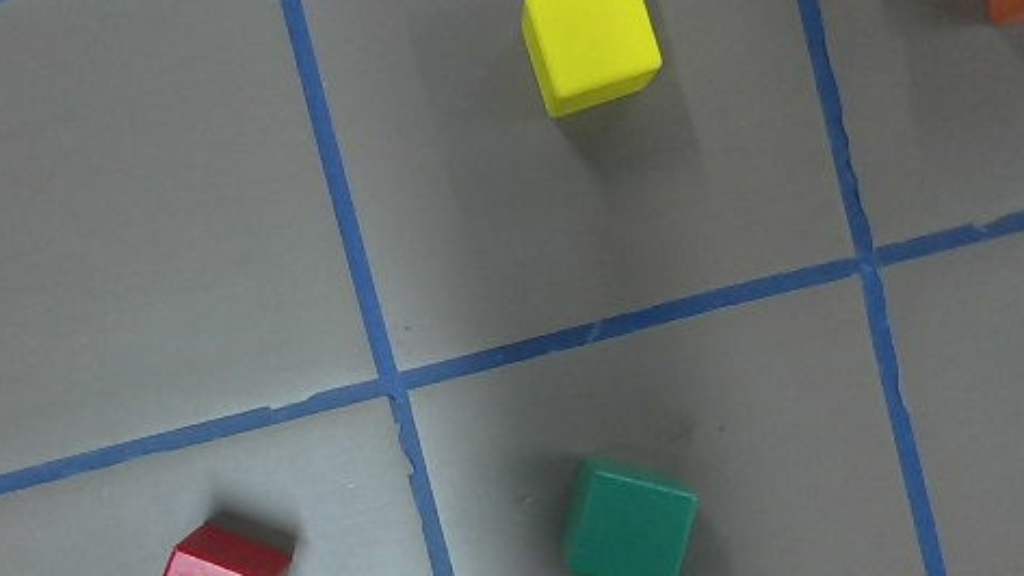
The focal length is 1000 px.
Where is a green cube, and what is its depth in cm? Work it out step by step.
Pixel: (628, 518)
Edge pixels: (571, 511), (688, 543)
Size in the image = √((688 - 571)² + (543 - 511)²) = 121 px
True size ≈ 5.4 cm
Depth = focal length · true size / size in the image = 1000 · 5.4 / 121 = 44.6 cm
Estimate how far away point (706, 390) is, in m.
0.497
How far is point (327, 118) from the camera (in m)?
0.494
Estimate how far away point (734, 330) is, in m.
0.495
